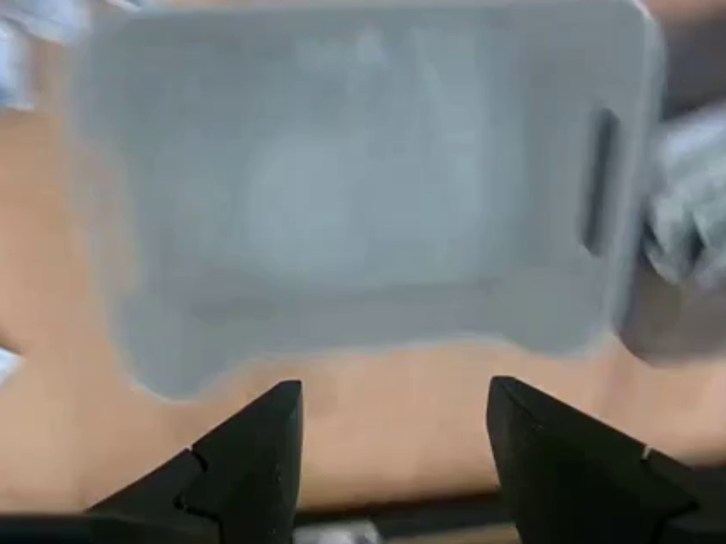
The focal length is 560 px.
Measured from the camera, the grey bin at <362, 166> is 26.7 cm away.
